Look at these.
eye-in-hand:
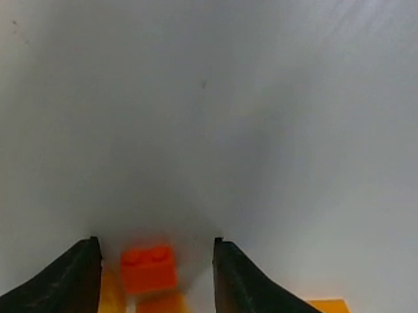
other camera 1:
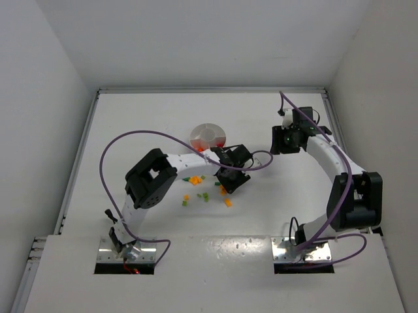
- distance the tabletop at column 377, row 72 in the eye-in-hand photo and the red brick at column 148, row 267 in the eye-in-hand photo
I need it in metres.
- Around 0.083 metres
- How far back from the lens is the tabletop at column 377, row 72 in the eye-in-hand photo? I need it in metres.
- Around 0.133 metres
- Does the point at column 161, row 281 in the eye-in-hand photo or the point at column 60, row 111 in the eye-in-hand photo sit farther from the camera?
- The point at column 161, row 281 in the eye-in-hand photo
